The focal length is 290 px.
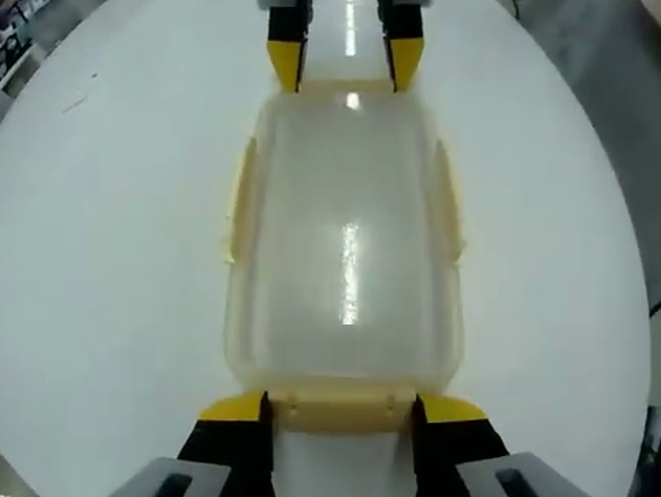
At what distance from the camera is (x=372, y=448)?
0.114 m

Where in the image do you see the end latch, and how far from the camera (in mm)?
(341, 410), 109 mm

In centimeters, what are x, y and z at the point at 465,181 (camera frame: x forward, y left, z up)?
(15.8, -8.1, 4.1)

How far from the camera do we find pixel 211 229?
0.154 metres

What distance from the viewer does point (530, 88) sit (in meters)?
0.193

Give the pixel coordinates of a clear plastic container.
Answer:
(344,245)

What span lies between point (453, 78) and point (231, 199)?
0.194 m

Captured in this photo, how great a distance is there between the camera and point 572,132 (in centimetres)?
17.5

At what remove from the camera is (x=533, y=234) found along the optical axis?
14.6cm

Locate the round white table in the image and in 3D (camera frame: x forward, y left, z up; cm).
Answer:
[97, 273], at (14.9, 15.7, -1.5)

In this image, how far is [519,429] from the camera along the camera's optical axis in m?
0.110

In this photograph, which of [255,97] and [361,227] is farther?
[255,97]

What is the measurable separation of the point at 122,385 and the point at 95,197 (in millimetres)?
142

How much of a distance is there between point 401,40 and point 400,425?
19.7 centimetres

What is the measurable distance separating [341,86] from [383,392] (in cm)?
19.1

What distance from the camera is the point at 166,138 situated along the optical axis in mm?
181

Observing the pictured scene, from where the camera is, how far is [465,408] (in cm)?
8.1

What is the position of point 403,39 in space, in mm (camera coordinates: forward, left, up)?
(131, -40, 120)

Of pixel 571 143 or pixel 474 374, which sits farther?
pixel 571 143

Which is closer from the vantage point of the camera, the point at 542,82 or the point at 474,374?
the point at 474,374
